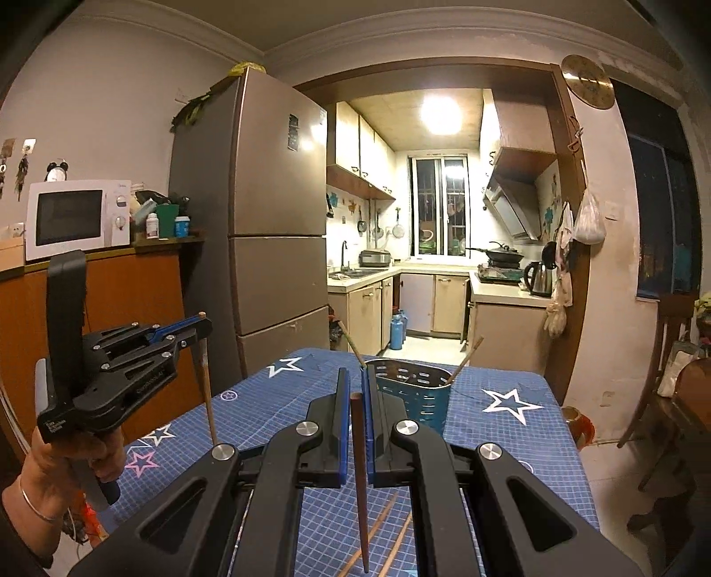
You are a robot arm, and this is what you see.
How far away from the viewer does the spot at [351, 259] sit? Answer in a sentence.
Its depth is about 3.07 m.
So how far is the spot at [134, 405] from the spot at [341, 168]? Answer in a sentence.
I'd say 2.15 m.
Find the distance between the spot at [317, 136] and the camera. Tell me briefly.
Around 1.16 m.
